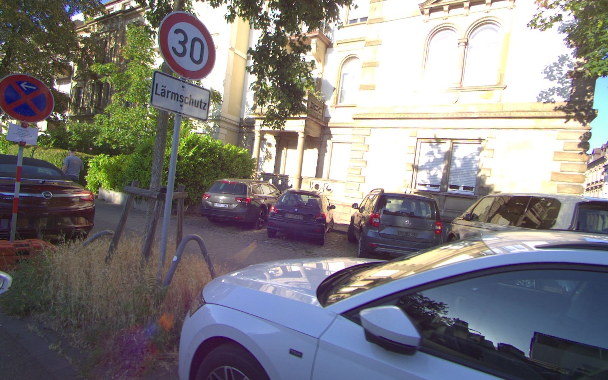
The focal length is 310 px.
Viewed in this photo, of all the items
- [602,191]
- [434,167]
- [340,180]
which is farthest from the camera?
[602,191]

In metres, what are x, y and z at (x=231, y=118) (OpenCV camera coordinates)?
(-4.29, -4.43, 18.01)

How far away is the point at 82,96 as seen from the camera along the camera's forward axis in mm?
28883

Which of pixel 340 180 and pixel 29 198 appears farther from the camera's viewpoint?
pixel 340 180

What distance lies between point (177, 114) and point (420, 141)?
10.6m

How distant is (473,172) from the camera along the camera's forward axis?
11.0m

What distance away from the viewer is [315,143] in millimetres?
15749

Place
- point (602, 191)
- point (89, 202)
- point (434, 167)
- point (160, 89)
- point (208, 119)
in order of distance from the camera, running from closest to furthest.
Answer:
point (160, 89) → point (208, 119) → point (89, 202) → point (434, 167) → point (602, 191)

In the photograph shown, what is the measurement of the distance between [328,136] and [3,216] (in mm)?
12894

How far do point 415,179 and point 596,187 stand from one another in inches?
2325

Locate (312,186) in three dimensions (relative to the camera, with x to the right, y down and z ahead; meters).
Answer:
(0.31, -0.53, 14.32)

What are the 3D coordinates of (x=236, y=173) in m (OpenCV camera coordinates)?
(-2.68, -0.96, 12.17)

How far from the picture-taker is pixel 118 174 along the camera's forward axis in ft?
36.6

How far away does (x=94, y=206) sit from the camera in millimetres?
5353

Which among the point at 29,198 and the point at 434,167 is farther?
the point at 434,167

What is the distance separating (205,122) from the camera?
3224 mm

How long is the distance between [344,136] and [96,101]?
2419 cm

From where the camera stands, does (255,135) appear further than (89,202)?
Yes

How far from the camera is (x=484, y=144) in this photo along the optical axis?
10.8 m

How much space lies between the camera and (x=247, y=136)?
60.0 feet

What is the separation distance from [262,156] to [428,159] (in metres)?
9.35

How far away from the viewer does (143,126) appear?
572 inches

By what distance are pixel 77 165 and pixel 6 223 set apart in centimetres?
633
